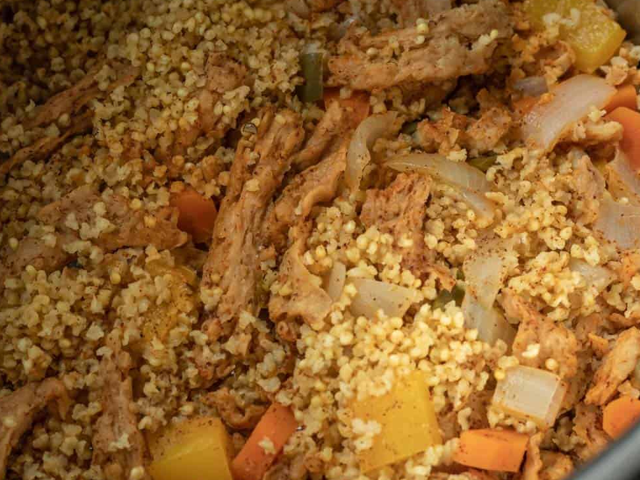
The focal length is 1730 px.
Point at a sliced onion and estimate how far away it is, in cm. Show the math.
Pixel: (450, 176)
Opposite edges: (394, 156), (494, 213)
Apparent size = sqrt((494 - 394)^2 + (213 - 156)^2) = 115 px
True size ≈ 3.1 cm
Depth = focal length * true size / apparent size = 1730 * 3.1 / 115 = 46.6 cm
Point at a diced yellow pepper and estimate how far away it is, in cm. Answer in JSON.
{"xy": [577, 22], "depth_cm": 48.7}
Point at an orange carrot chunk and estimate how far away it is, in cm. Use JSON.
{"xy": [263, 444], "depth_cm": 43.1}
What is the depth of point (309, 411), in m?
0.433
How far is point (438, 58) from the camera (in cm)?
46.9
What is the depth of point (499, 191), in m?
0.462
